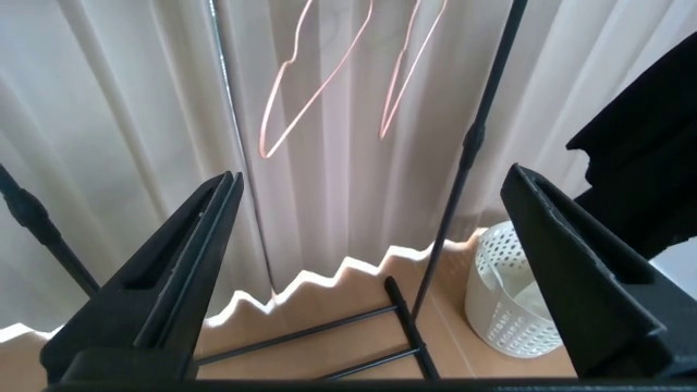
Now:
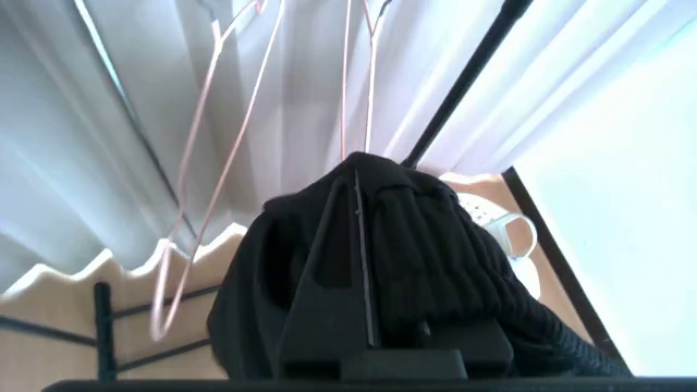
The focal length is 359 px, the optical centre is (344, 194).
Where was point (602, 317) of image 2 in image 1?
out of view
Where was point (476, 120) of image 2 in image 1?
[533, 143]
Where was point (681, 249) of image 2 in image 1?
out of view
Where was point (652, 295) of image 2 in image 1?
out of view
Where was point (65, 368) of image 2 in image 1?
out of view
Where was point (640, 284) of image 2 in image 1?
out of view
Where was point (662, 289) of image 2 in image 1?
out of view
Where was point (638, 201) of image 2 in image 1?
out of view
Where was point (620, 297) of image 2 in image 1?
out of view
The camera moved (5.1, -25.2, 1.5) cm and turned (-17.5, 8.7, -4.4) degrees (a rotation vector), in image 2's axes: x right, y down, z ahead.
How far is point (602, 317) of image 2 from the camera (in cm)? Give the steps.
In image 1: out of view, so can't triangulate
Depth ≈ 140.1 cm
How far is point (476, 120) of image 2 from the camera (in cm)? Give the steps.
In image 1: (533, 143)
Lens distortion: small
Without the rotation = (533, 143) rotated by (17.5, -8.7, 4.4) degrees = (488, 44)
Shift in y = 44 - 120 = -76 px
Pixels from centre = 44 - 194 = -150 px
Depth = (focal length * move down - pixels from centre * move ahead) / shift = (359 * (-25.2) - (-150) * 1.5) / (-76) = (-9046.8 - (-225)) / (-76) = -8821.8 / (-76) = 116.1 cm
